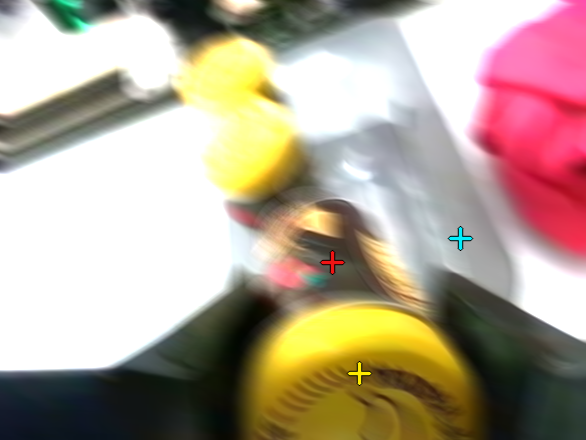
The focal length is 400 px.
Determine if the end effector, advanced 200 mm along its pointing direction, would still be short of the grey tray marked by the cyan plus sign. no
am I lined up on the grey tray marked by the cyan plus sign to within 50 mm no
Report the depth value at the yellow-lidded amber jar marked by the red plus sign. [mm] 94
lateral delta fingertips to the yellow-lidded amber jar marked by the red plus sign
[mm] left 5
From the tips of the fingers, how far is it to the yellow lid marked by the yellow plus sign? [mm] 43
